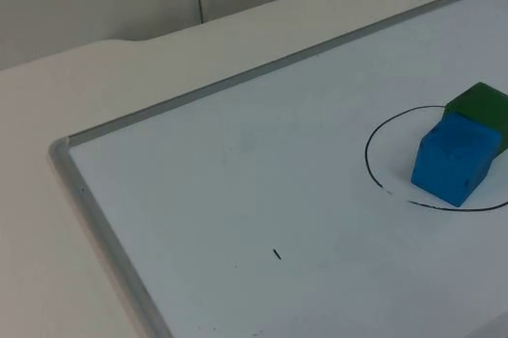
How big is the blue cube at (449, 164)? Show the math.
True span ≈ 6.7 cm
Endpoints: (434, 194), (473, 121)
Span in pixels = √((473 − 434)² + (194 − 121)²) = 83 px
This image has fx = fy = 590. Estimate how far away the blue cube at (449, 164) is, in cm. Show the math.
Distance = focal length × true span ÷ span in pixels = 590 × 6.7 ÷ 83 = 47.6 cm
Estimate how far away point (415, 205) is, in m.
0.511
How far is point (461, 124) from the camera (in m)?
0.497
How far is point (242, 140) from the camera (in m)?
0.576
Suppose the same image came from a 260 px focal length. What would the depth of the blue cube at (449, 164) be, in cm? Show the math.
Distance = focal length × true span ÷ span in pixels = 260 × 6.7 ÷ 83 = 21.0 cm
